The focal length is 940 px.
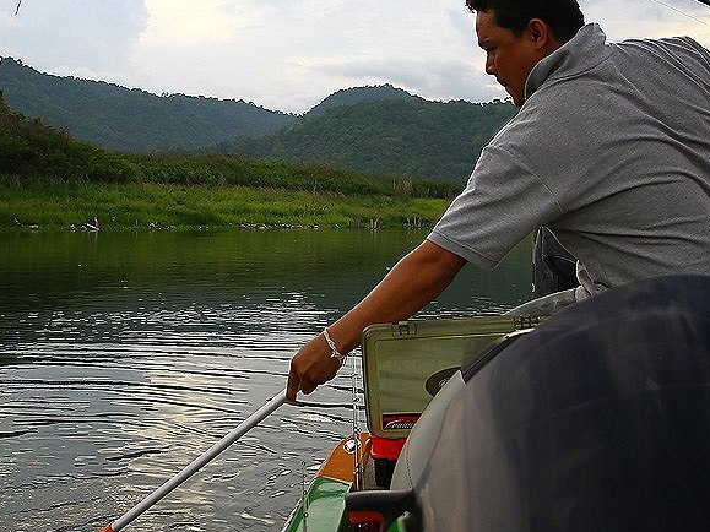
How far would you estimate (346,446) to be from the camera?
12.3 feet

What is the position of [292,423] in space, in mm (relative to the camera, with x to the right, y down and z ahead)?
(-474, 1189, 7131)

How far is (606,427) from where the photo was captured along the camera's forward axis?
1.21 metres

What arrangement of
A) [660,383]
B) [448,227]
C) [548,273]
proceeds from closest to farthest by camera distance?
1. [660,383]
2. [448,227]
3. [548,273]

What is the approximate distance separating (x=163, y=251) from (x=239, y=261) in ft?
12.3

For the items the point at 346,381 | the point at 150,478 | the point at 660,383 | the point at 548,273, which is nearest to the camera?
the point at 660,383

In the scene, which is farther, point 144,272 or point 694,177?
point 144,272

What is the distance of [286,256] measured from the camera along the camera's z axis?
78.3ft

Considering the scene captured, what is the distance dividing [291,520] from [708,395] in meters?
2.09

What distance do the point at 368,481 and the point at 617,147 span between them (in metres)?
1.12

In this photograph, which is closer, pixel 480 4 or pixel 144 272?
pixel 480 4

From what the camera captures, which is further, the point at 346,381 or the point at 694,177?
the point at 346,381

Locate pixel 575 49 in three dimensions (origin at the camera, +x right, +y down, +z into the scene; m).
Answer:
(0.51, -0.50, 2.20)

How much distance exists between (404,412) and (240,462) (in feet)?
12.4

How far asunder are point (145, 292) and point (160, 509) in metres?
10.1

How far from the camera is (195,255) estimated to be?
2325cm

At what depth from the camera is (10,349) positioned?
9504 mm

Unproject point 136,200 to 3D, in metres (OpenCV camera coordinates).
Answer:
(-9.68, -2.91, 41.29)

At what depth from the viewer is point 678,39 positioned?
2.43 meters

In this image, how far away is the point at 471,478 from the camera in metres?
1.31

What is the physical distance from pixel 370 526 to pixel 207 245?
26.0 m

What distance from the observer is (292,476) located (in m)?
5.78

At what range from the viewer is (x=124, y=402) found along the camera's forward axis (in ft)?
24.6
